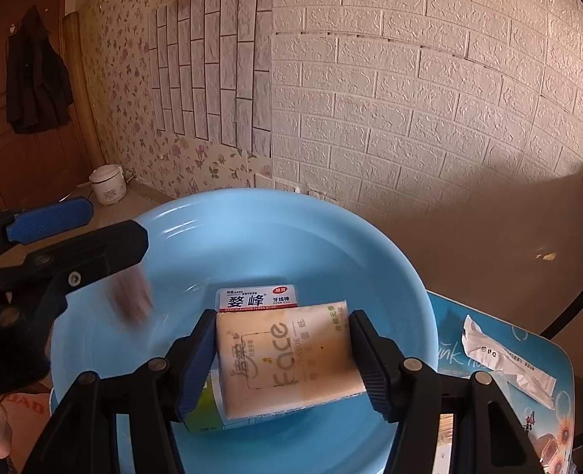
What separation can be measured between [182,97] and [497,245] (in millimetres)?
1176

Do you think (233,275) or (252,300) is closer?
(252,300)

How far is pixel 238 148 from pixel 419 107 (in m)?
0.60

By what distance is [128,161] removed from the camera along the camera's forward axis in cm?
135.7

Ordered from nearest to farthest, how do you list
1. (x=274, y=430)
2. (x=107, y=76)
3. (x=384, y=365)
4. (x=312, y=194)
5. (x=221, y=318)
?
(x=384, y=365)
(x=221, y=318)
(x=274, y=430)
(x=312, y=194)
(x=107, y=76)

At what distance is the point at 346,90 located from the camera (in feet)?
1.82

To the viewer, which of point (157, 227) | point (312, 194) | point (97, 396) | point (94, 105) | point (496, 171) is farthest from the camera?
point (94, 105)

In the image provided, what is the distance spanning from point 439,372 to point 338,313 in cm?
17.2

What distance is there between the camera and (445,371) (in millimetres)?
193

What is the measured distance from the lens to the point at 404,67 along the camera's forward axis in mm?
446

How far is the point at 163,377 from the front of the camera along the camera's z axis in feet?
0.22

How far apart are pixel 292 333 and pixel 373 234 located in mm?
118

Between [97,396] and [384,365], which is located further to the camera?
[384,365]

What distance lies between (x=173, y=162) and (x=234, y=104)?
0.52 m

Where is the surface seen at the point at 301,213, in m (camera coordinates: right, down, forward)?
(0.009, -0.021, 0.230)

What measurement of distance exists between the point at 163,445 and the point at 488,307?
0.92 metres

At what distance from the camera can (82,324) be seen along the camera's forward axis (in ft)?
0.42

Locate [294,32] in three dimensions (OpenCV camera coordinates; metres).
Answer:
(0.013, -0.534, 0.512)

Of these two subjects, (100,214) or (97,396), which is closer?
(97,396)

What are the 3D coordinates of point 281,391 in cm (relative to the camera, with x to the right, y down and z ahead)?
(-0.4, 6.2, 8.9)

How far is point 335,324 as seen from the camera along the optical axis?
0.365 feet

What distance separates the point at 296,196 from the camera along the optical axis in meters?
0.23

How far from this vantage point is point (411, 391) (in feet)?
0.20
